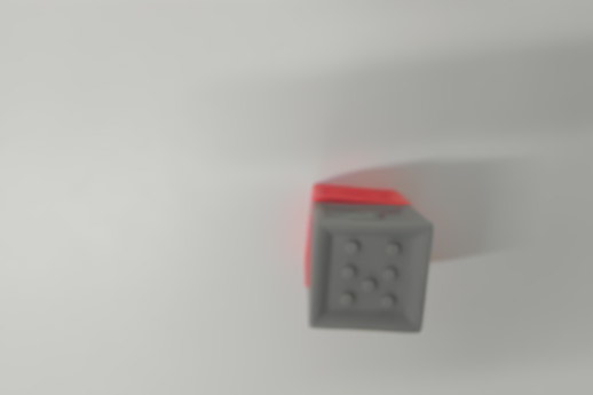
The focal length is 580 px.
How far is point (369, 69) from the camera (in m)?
0.35
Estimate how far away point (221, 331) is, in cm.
39.2
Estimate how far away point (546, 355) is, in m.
0.40
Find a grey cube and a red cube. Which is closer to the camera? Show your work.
Grey cube: at (368, 271), depth ≈ 27.7 cm
Red cube: at (354, 196), depth ≈ 34.0 cm
Depths: 27.7 < 34.0
Closer to the camera: grey cube
